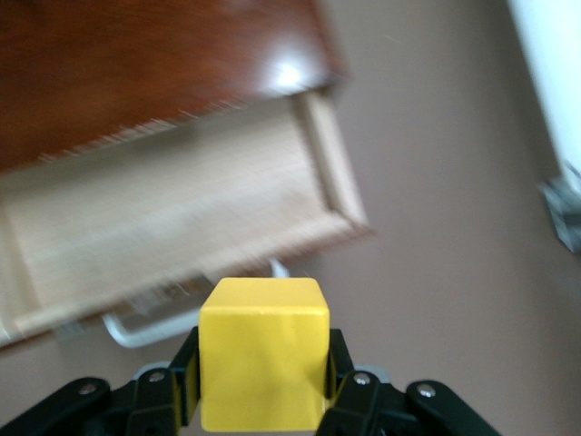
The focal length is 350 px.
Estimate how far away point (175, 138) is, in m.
0.352
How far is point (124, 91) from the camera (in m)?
0.266
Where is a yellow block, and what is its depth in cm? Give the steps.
Pixel: (263, 326)
Edges: (200, 354), (327, 354)
Span in pixels = 327 − 200 = 127 px
Real span ≈ 5.0 cm
Depth = focal length × real span / span in pixels = 350 × 5.0 / 127 = 13.8 cm
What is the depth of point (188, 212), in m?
0.353
